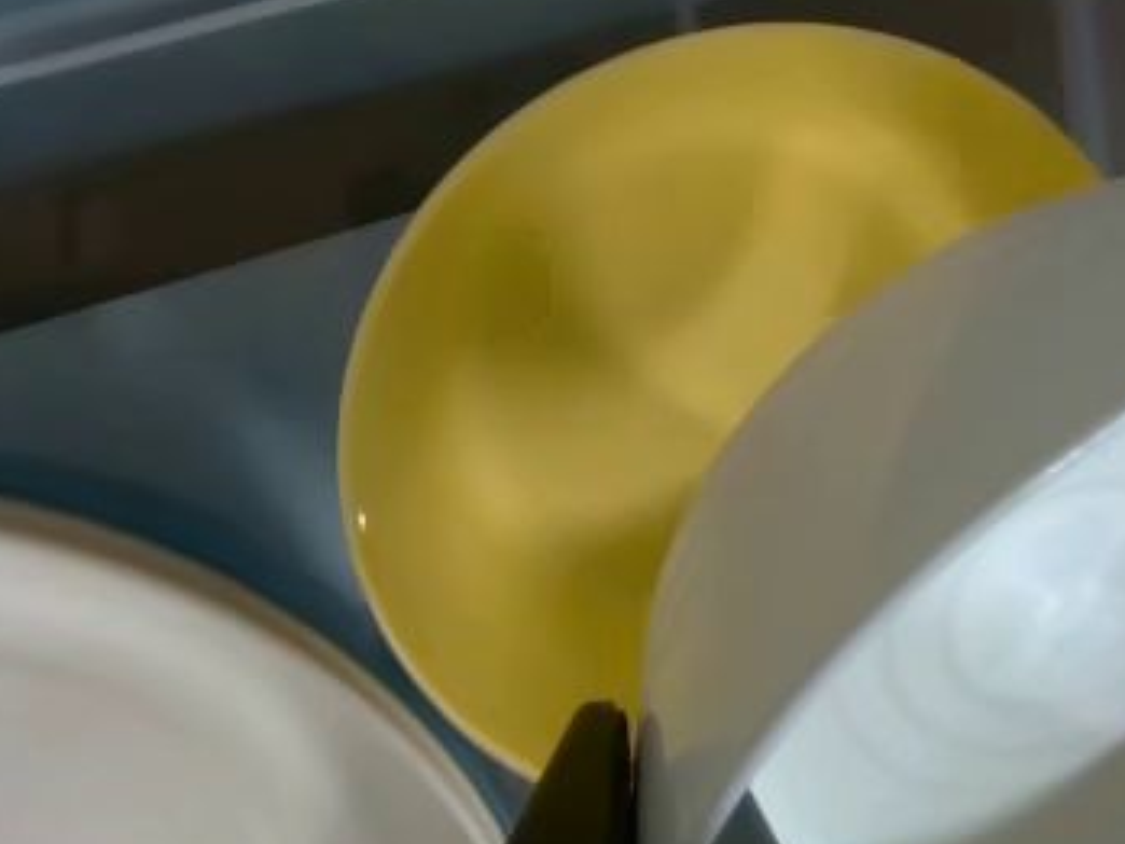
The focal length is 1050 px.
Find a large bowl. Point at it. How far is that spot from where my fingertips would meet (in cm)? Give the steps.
Where the fingertips would meet: at (644, 756), depth ≈ 9.5 cm
Large bowl: at (748, 169), depth ≈ 17.1 cm
Ahead = object depth − fingertip depth = 17.1 − 9.5 = 7.6 cm
Right of the fingertips ≈ 1.6 cm
Down from the fingertips ≈ -6.9 cm
Total distance = √(ahead² + right² + down²) = √(7.6² + 1.6² + (-6.9)²) = 10.4 cm
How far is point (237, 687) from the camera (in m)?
0.175
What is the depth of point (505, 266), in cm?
16.3
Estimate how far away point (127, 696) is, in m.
0.181
